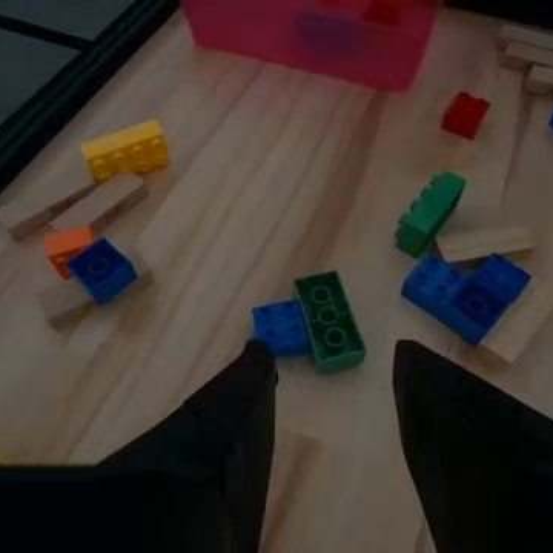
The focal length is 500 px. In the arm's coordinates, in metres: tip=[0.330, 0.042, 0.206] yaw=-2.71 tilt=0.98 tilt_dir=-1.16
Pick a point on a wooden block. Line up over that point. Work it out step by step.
Wooden block: at (472, 245)
Spot straight below the gripper: (303, 533)
Error right in the image: about 0.125 m
Error up in the image: about 0.188 m
Image right, in the arm's axes = (cos(yaw), sin(yaw)) = (cos(-2.71), sin(-2.71)) = (-0.908, -0.418)
Image up, in the arm's axes = (-sin(yaw), cos(yaw)) = (0.418, -0.908)
Move = error right * image right + error up * image up = 0.125 * (-0.908, -0.418) + 0.188 * (0.418, -0.908) = (-0.035, -0.223) m
New position = tip + move = (0.330, 0.042) + (-0.035, -0.223) = (0.295, -0.181) m
Length of the move = sqrt((-0.035)^2 + (-0.223)^2) = 0.226 m
Lined up before the move (within 0.02 m)? 0.226 >= 0.02, so no
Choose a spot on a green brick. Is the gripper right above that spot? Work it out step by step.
Green brick: at (337, 343)
Spot straight below the gripper: (303, 533)
Error right in the image: about 0.022 m
Error up in the image: about 0.109 m
Image right, in the arm's axes = (cos(yaw), sin(yaw)) = (cos(-2.71), sin(-2.71)) = (-0.908, -0.418)
Image up, in the arm's axes = (-sin(yaw), cos(yaw)) = (0.418, -0.908)
Move = error right * image right + error up * image up = 0.022 * (-0.908, -0.418) + 0.109 * (0.418, -0.908) = (0.026, -0.108) m
New position = tip + move = (0.330, 0.042) + (0.026, -0.108) = (0.356, -0.066) m
Length of the move = sqrt(0.026^2 + (-0.108)^2) = 0.111 m
Lined up (within 0.02 m)? 0.111 >= 0.02, so no
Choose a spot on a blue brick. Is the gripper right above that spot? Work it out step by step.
Blue brick: at (100, 268)
Spot straight below the gripper: (303, 533)
Error right in the image: about -0.136 m
Error up in the image: about 0.153 m
Image right, in the arm's axes = (cos(yaw), sin(yaw)) = (cos(-2.71), sin(-2.71)) = (-0.908, -0.418)
Image up, in the arm's axes = (-sin(yaw), cos(yaw)) = (0.418, -0.908)
Move = error right * image right + error up * image up = -0.136 * (-0.908, -0.418) + 0.153 * (0.418, -0.908) = (0.187, -0.082) m
New position = tip + move = (0.330, 0.042) + (0.187, -0.082) = (0.517, -0.040) m
Length of the move = sqrt(0.187^2 + (-0.082)^2) = 0.204 m
Lined up (within 0.02 m)? 0.204 >= 0.02, so no
